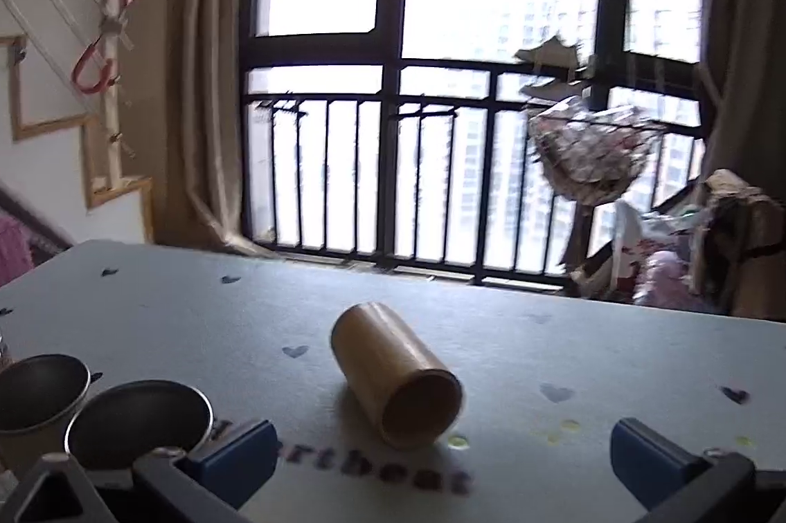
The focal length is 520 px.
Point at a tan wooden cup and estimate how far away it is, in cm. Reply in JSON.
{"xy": [396, 373], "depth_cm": 33.9}
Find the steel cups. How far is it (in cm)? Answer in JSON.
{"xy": [84, 425], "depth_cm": 21.1}
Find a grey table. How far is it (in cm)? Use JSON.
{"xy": [611, 355], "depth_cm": 50.2}
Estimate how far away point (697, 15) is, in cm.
149.3
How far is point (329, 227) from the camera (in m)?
2.142
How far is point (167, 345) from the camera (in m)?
0.455
